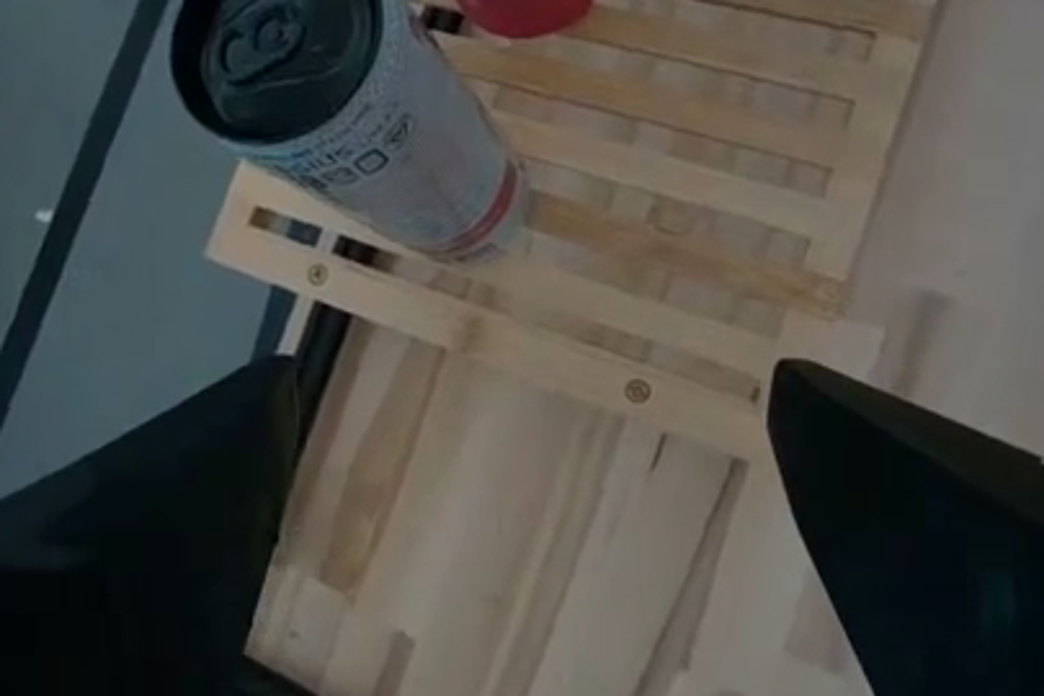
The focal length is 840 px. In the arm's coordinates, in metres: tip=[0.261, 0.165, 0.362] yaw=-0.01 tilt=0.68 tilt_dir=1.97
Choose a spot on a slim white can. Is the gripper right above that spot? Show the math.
Slim white can: at (344, 83)
Going straight down, the gripper lands at: (710, 465)
Gap right in the picture ≈ -0.057 m
Gap up in the picture ≈ 0.077 m
Picture right, in the arm's axes = (cos(yaw), sin(yaw)) = (cos(-0.01), sin(-0.01)) = (1.000, -0.010)
Picture up, in the arm's axes = (-sin(yaw), cos(yaw)) = (0.010, 1.000)
Move = gap right × picture right + gap up × picture up = -0.057 × (1.000, -0.010) + 0.077 × (0.010, 1.000) = (-0.056, 0.078) m
Target = tip + move = (0.261, 0.165) + (-0.056, 0.078) = (0.205, 0.243) m
Distance to move = √((-0.056)² + 0.078²) = 0.096 m
Lined up (within 0.02 m)? 0.096 ≥ 0.02, so no
